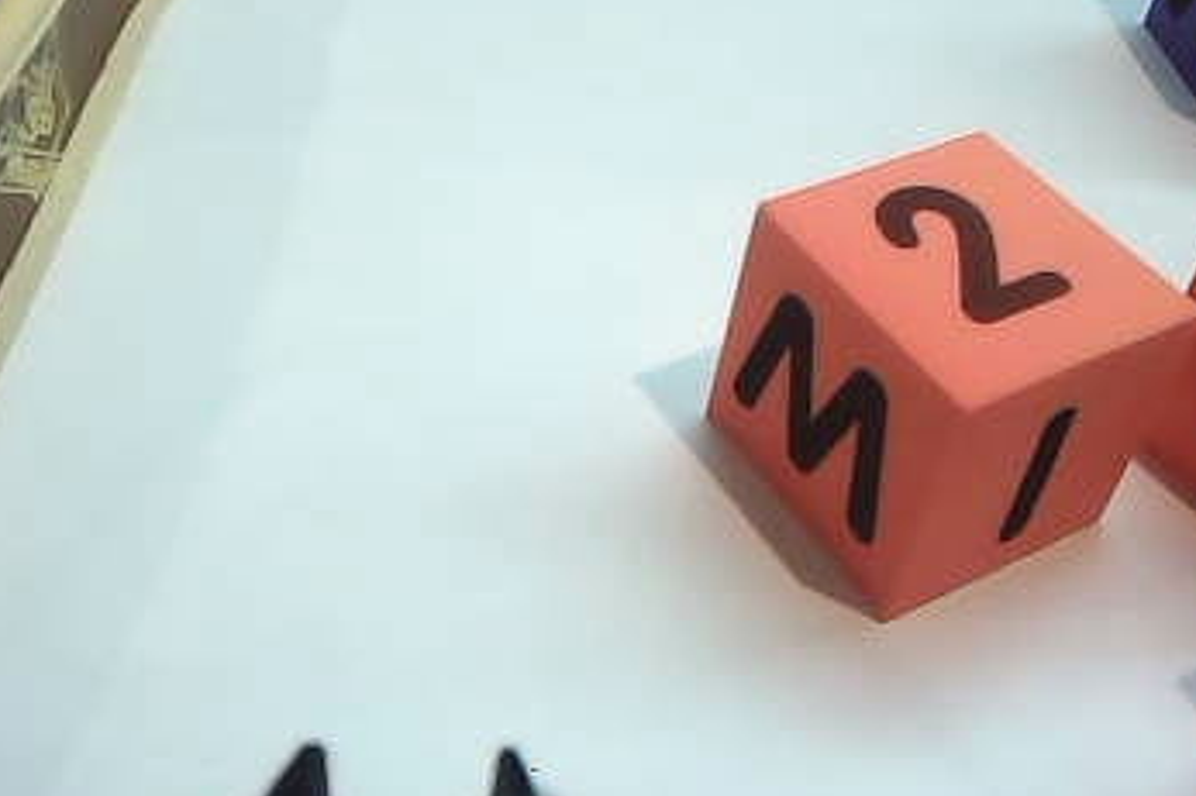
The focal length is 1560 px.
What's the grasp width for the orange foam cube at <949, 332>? 6.9 cm
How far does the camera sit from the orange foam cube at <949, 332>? 23.3 cm
